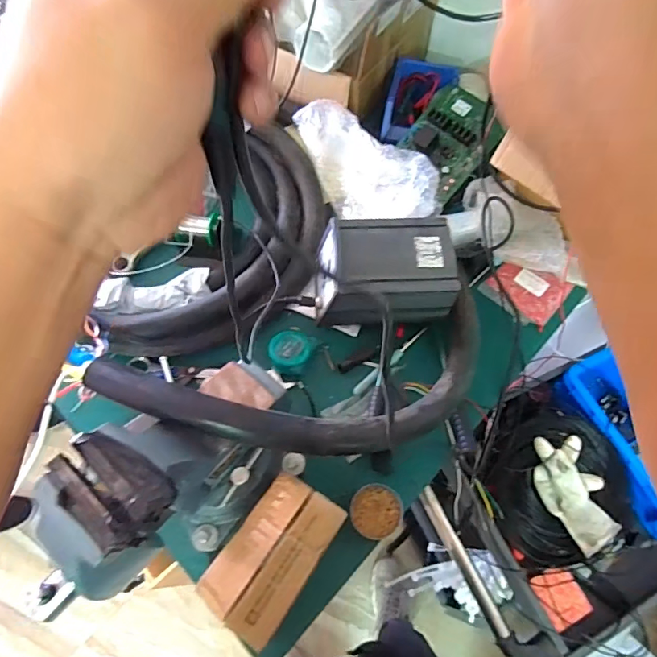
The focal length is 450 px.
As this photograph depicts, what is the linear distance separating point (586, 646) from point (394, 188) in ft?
2.36

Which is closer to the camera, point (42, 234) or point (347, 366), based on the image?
point (42, 234)

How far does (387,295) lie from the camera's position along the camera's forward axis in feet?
2.04

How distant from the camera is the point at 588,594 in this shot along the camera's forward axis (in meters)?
0.66

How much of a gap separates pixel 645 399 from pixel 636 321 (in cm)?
3.0

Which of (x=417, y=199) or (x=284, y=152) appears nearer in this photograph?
(x=417, y=199)

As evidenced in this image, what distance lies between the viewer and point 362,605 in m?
1.27

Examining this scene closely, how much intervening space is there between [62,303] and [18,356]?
22mm

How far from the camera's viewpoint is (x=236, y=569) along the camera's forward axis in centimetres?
45.3

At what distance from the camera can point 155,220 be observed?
0.16m

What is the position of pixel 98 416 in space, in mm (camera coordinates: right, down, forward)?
(-335, 129, 673)

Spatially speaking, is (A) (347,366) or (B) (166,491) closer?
(B) (166,491)

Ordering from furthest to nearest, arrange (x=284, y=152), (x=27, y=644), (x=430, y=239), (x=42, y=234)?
(x=27, y=644), (x=284, y=152), (x=430, y=239), (x=42, y=234)

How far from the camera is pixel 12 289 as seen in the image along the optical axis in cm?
14.4

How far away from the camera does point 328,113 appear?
31.63 inches

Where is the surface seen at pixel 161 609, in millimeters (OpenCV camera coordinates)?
(-481, 814, 1321)

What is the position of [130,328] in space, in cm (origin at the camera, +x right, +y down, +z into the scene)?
(-26.9, -0.1, 62.6)

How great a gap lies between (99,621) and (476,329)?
134.3 cm

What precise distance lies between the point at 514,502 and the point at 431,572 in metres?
0.41

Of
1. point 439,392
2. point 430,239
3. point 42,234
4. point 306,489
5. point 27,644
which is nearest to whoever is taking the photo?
point 42,234

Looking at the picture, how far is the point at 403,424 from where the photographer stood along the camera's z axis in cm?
53.1

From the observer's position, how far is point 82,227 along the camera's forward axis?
0.15m

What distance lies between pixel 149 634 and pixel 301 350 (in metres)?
1.15
